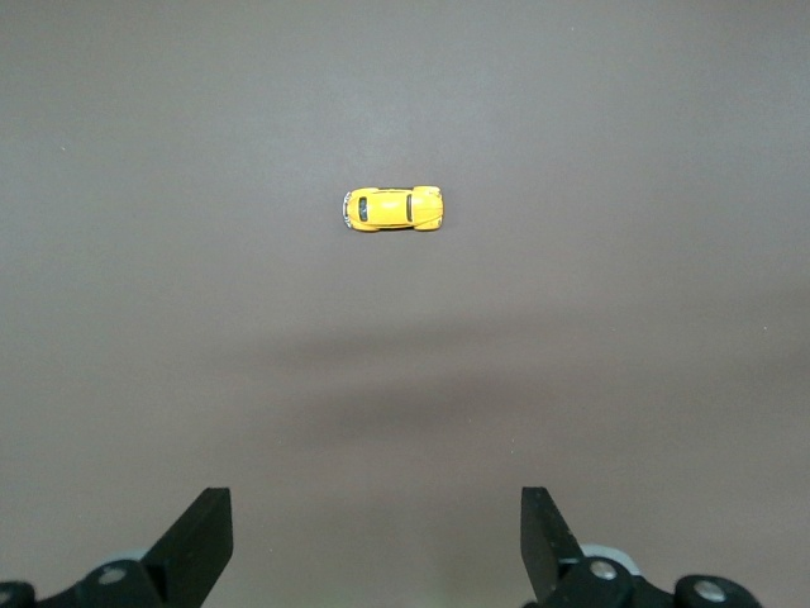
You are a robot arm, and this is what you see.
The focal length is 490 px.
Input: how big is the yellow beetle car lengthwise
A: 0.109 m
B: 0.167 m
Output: A
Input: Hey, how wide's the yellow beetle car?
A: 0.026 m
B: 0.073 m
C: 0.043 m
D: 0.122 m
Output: C
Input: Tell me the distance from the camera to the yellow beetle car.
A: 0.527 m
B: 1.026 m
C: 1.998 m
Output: A
